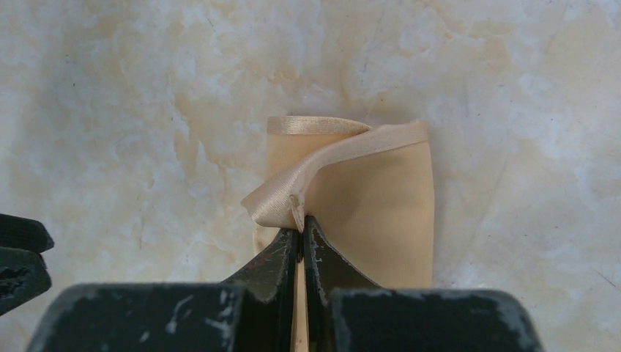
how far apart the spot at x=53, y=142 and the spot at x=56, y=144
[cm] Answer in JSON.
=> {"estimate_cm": 0.3}
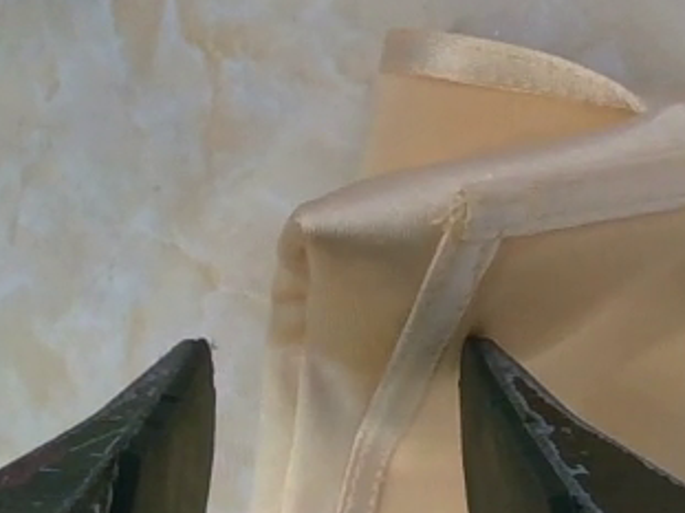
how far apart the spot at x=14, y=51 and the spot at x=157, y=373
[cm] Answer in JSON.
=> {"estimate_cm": 15.4}
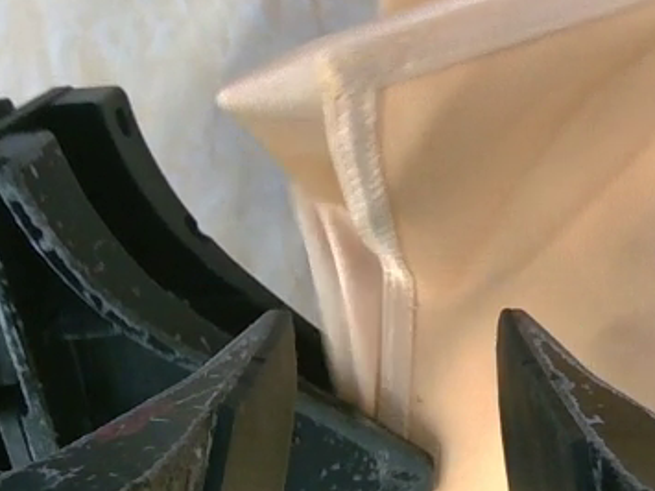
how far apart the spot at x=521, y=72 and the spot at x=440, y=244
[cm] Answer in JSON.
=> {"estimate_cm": 4.3}
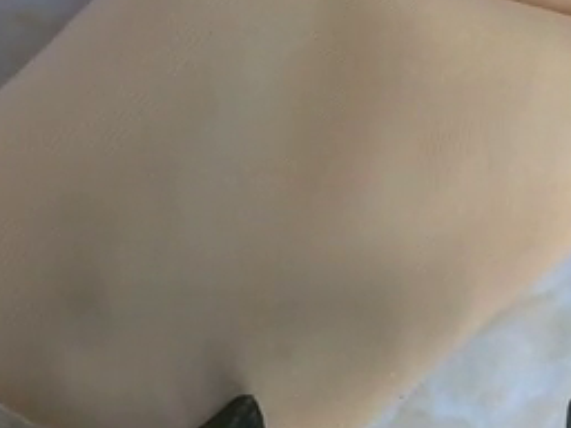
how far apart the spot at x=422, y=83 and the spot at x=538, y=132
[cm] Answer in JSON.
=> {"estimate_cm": 2.7}
